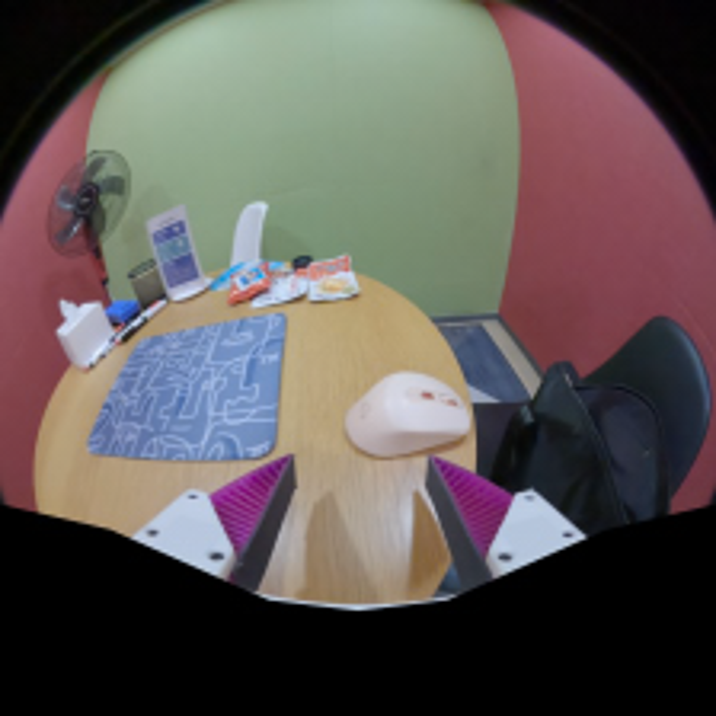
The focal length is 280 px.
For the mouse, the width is 7 cm.
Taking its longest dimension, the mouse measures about 11 cm.
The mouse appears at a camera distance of 23 cm.
